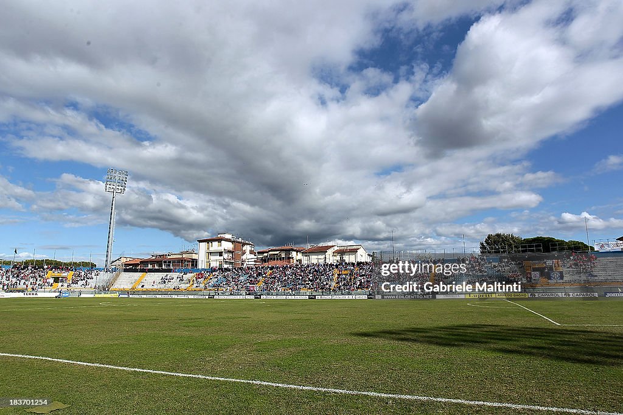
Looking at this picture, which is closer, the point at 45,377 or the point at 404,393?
the point at 404,393

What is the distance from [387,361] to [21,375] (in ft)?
27.4

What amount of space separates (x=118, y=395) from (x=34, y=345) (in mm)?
7742

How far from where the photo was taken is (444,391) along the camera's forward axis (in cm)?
685

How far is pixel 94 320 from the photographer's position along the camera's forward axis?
68.3 feet

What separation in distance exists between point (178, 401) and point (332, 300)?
42.7m

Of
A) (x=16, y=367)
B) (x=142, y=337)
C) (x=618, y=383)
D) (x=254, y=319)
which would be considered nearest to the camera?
(x=618, y=383)

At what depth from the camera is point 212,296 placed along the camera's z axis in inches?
2313

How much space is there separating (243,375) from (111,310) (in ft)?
83.0

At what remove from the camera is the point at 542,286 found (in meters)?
42.2

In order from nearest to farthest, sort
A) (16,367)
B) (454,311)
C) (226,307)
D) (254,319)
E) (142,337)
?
1. (16,367)
2. (142,337)
3. (254,319)
4. (454,311)
5. (226,307)

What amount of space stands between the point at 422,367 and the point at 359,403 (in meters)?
2.99

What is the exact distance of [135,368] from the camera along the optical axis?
8867mm

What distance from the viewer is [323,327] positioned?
16.8m

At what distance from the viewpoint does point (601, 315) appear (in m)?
21.0

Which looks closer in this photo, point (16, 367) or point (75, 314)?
point (16, 367)

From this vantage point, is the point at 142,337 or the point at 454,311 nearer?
the point at 142,337

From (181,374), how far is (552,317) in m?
20.2

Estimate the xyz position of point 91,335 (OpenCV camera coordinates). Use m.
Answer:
(-8.42, 4.91, 14.45)

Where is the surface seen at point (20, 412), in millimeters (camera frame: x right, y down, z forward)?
(-4560, 3216, 5910)

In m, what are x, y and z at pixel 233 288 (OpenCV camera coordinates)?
(-14.65, 15.22, 70.69)

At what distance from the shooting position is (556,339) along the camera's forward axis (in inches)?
496

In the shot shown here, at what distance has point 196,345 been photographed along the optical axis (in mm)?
11898
